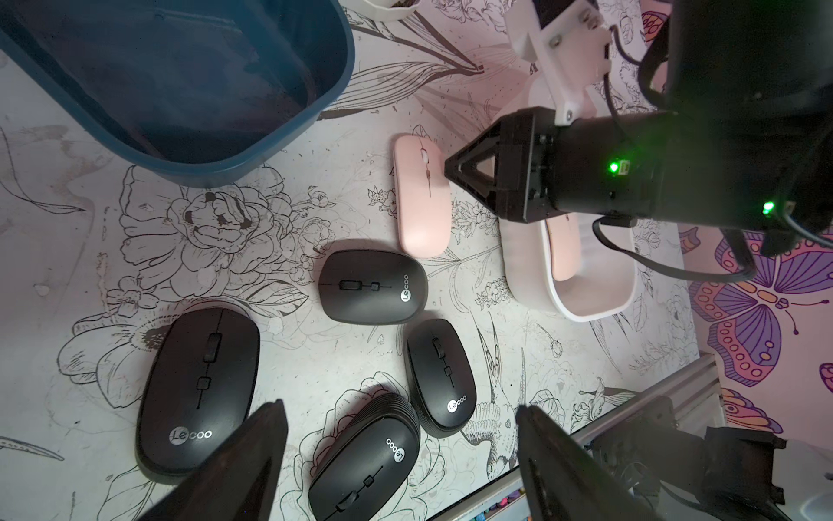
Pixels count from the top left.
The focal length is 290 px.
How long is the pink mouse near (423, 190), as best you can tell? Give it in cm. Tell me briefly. 11.4 cm end to end.
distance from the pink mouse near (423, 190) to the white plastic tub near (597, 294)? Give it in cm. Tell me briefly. Best guess: 24.7 cm.
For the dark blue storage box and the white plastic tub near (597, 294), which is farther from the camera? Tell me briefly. I'd go with the white plastic tub.
